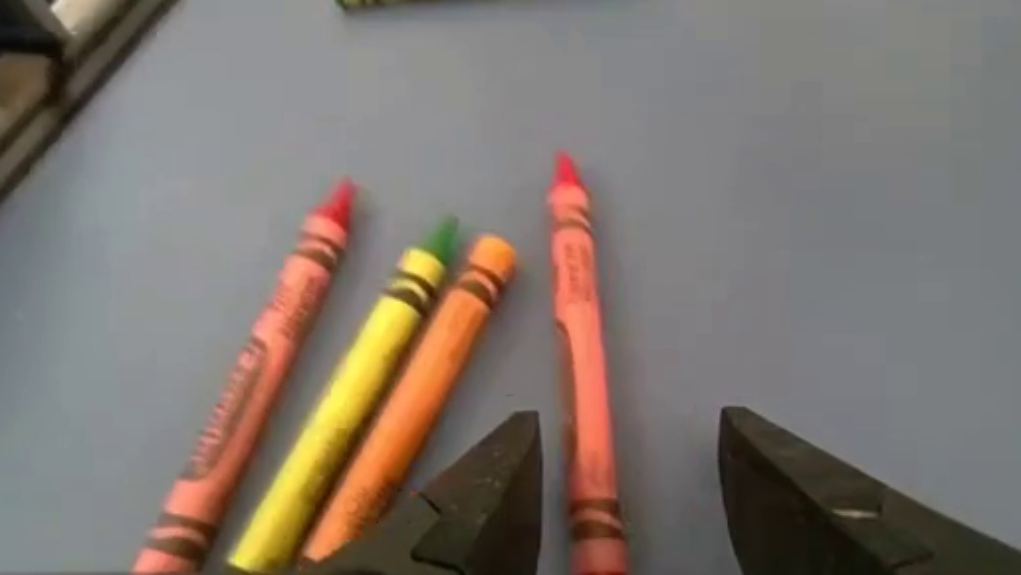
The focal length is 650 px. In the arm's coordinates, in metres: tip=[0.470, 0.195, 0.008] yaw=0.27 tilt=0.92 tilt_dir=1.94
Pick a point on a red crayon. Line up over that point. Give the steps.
Red crayon: at (579, 381)
Where the gripper would land: (633, 458)
Error right in the image ~ -0.008 m
Error up in the image ~ 0.012 m
Image right, in the arm's axes = (cos(yaw), sin(yaw)) = (cos(0.27), sin(0.27)) = (0.964, 0.267)
Image up, in the arm's axes = (-sin(yaw), cos(yaw)) = (-0.267, 0.964)
Move = error right * image right + error up * image up = -0.008 * (0.964, 0.267) + 0.012 * (-0.267, 0.964) = (-0.011, 0.009) m
Target = tip + move = (0.470, 0.195) + (-0.011, 0.009) = (0.459, 0.204) m
Distance to move = sqrt((-0.011)**2 + 0.009**2) = 0.014 m
Lined up before moving (within 0.02 m)? 0.014 < 0.02, so yes
